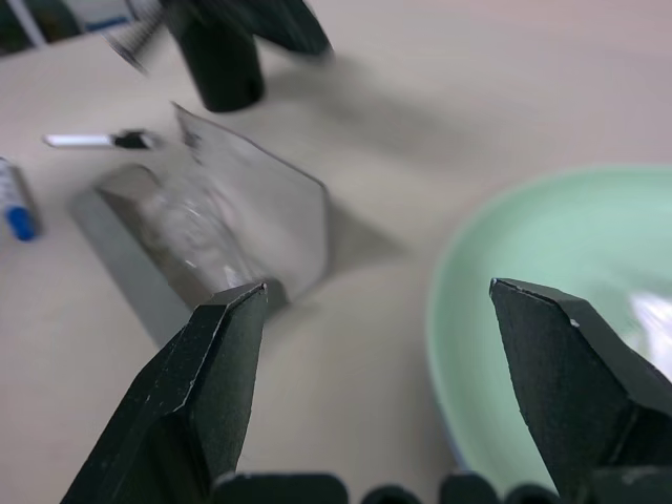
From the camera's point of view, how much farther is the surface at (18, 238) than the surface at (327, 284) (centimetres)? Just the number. 5.2
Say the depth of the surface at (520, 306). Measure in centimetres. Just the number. 8.9
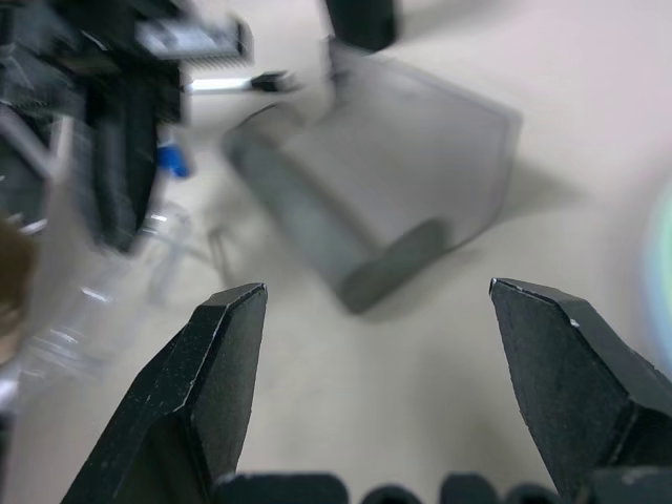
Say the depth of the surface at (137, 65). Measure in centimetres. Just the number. 15.6
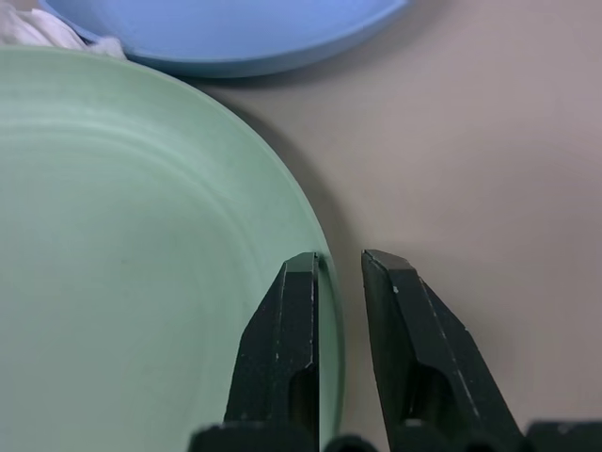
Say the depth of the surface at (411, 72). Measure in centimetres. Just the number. 14.6
